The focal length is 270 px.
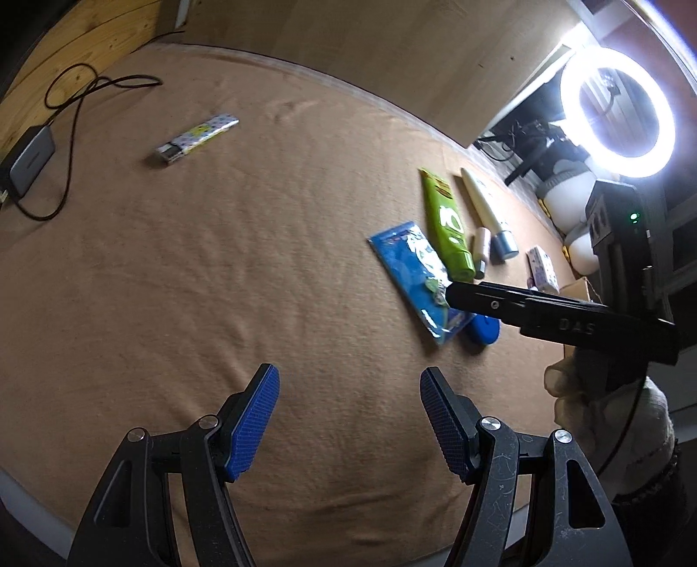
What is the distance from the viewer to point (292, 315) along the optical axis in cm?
17.6

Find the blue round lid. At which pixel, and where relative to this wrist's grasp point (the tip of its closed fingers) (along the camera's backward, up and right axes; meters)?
[482, 329], offset (-0.104, -0.001, 0.130)

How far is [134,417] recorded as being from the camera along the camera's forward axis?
0.354 feet

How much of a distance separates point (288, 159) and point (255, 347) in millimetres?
170

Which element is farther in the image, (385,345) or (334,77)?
(334,77)

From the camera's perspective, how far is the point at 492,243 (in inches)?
12.76

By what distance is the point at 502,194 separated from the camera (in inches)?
16.60

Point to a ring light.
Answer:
(619,117)

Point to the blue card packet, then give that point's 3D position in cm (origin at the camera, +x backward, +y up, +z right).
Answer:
(414, 278), at (-23.1, 1.2, 5.8)

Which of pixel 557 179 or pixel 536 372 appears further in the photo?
pixel 557 179

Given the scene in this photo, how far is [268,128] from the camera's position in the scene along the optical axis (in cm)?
22.7

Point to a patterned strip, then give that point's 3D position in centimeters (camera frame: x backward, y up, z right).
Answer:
(198, 137), at (-17.8, 13.6, -13.0)

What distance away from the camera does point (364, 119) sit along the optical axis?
30.4cm

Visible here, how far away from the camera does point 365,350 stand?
0.19m

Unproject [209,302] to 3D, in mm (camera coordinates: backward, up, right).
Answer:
(-154, -6, -88)

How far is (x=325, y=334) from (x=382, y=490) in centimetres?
12.5

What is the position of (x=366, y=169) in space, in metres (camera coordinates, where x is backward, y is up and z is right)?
(-0.263, 0.131, 0.019)

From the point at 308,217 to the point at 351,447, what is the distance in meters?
0.17

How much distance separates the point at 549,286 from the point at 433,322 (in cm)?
26.1

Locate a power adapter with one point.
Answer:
(31, 158)

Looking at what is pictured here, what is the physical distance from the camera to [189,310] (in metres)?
0.15
